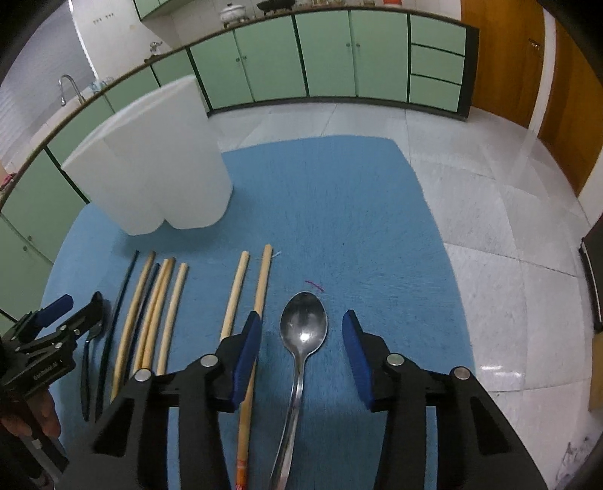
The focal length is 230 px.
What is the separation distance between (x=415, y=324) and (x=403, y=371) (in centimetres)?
6.8

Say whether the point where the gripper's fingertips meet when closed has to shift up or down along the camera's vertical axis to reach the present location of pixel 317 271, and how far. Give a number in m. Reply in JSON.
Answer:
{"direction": "up", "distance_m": 0.027}

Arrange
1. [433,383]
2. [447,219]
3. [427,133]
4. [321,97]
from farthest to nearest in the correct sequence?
[321,97], [427,133], [447,219], [433,383]

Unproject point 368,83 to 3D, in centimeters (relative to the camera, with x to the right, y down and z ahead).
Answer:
(45.7, -117.3, 120.2)

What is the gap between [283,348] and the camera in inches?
5.26

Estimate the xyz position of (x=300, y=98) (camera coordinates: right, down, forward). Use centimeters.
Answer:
(-0.4, -119.9, 146.3)

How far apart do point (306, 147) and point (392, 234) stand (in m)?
0.146

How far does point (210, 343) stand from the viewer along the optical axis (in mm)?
141

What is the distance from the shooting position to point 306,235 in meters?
0.176

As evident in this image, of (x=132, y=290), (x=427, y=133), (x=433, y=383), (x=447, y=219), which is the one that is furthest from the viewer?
(x=427, y=133)

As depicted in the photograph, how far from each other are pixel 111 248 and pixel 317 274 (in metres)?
0.255

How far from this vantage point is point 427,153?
97.2 centimetres

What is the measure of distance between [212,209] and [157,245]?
2.97 inches

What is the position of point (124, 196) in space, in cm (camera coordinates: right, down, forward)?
(-15.8, -5.4, 15.8)

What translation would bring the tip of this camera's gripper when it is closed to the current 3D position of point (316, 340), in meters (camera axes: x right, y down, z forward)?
(0.008, 0.013, 0.001)

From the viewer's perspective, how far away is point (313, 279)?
0.510 ft

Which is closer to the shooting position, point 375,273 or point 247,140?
point 375,273

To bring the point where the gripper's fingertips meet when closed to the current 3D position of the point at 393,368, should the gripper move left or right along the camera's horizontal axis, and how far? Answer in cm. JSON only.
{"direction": "right", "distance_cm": 3.2}

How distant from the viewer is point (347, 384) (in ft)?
0.382

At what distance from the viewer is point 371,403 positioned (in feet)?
0.209

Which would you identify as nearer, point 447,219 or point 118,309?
point 118,309

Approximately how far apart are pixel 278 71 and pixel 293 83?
15.0 centimetres

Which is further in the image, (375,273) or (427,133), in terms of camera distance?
(427,133)

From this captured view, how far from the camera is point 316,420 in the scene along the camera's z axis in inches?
4.23

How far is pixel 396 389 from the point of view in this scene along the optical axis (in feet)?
0.210

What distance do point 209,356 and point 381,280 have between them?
0.114 metres

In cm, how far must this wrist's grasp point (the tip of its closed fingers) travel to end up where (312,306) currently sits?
1.5
